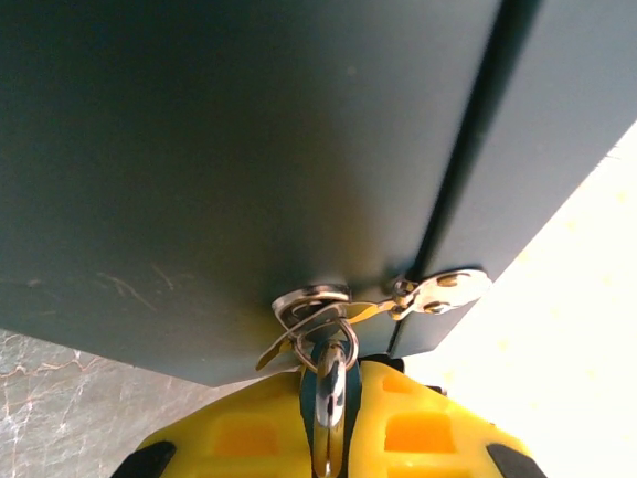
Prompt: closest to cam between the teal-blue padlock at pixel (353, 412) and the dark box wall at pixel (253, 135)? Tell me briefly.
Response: The dark box wall is nearer the lens.

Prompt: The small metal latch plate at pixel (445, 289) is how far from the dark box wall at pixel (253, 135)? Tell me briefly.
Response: Looks like 5.0 centimeters.

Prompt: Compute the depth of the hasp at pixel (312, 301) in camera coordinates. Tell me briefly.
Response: It's about 7.2 centimeters away.

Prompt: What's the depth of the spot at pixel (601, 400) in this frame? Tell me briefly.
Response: Approximately 59.7 centimeters.

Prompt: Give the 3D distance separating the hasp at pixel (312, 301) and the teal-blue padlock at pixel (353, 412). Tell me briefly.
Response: They're about 2.1 centimeters apart.

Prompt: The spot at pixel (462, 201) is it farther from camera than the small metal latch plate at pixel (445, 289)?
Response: no

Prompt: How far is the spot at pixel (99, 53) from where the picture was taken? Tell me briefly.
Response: Looks like 3.3 centimeters.

